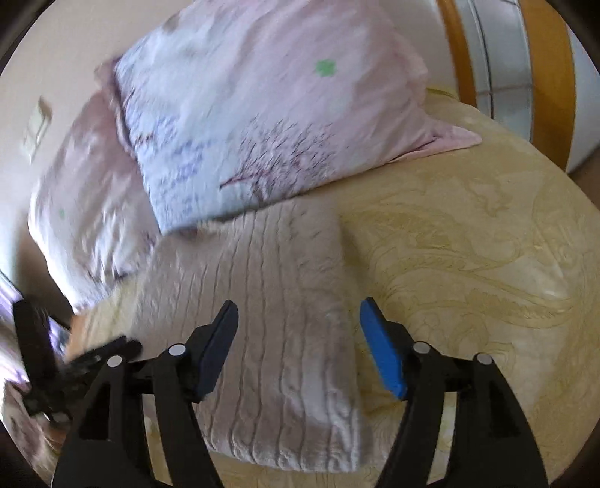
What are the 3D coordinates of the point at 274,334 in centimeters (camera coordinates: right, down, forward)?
(-1.5, 5.4, 13.2)

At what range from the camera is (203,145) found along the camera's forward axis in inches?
9.18

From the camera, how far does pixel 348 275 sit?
191 mm

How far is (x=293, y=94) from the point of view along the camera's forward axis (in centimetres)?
20.0

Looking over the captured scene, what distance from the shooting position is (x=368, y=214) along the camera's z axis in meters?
0.223

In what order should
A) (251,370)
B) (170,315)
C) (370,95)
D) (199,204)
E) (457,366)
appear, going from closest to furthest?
(457,366), (251,370), (170,315), (370,95), (199,204)

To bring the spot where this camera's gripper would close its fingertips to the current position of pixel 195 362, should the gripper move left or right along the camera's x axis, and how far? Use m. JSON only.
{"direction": "left", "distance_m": 0.038}

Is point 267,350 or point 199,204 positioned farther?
point 199,204

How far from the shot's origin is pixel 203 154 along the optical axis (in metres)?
0.239

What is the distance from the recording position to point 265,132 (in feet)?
0.725

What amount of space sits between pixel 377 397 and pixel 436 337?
0.186 ft

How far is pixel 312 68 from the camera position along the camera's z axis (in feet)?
0.617

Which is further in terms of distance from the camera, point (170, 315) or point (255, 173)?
point (255, 173)

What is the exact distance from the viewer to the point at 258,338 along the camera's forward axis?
0.440ft

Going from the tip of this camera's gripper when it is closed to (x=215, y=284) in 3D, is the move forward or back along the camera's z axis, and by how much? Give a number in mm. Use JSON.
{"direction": "forward", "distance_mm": 50}

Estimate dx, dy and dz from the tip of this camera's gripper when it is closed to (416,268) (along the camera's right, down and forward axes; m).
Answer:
(0.092, -0.017, 0.038)

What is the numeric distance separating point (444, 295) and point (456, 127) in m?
0.254

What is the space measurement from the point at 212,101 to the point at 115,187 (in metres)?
0.243

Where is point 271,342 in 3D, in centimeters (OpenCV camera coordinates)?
(-1.7, 5.9, 12.9)

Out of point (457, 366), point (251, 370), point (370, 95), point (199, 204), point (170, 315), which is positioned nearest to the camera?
point (457, 366)

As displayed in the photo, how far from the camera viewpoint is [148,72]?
8.42 inches

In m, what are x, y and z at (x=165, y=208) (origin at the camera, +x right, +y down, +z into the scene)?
(-0.189, -0.050, 0.284)

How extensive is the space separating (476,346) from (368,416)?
8.5cm

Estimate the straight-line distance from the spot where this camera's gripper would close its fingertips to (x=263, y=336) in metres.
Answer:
0.031

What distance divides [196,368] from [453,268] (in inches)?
7.09

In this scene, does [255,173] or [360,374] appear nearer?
[360,374]

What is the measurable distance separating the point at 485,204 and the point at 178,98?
36.4 cm
